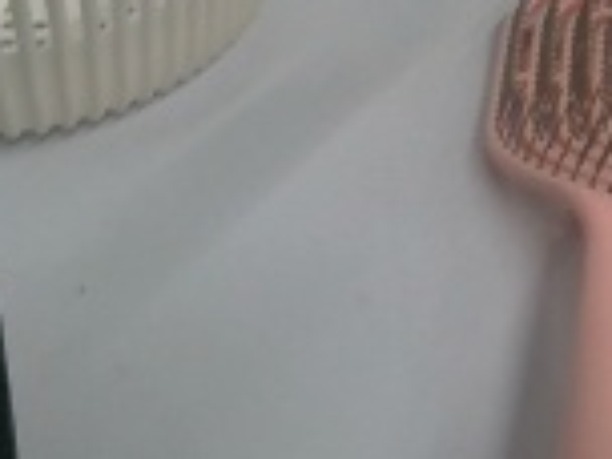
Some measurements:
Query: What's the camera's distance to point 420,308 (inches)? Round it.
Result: 8
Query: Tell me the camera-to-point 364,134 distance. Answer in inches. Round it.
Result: 10
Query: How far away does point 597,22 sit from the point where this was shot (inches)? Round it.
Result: 11
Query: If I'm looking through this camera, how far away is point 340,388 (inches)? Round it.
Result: 8
